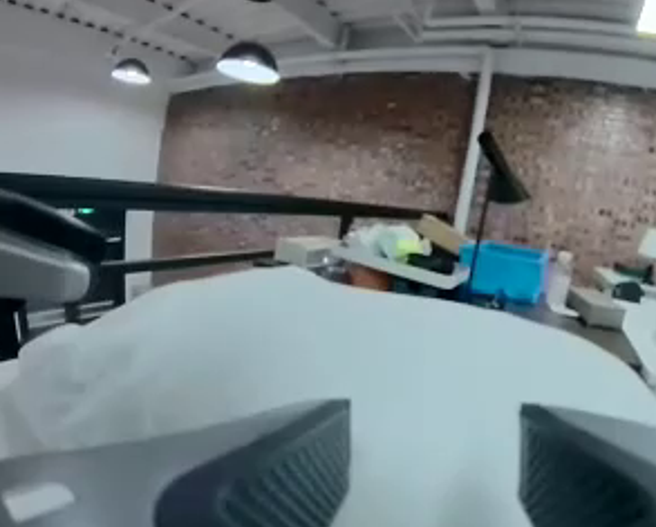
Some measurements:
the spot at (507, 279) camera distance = 101cm
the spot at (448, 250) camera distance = 123cm
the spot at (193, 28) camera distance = 403cm
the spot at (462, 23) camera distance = 223cm
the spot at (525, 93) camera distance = 241cm
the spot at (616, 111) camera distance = 193cm
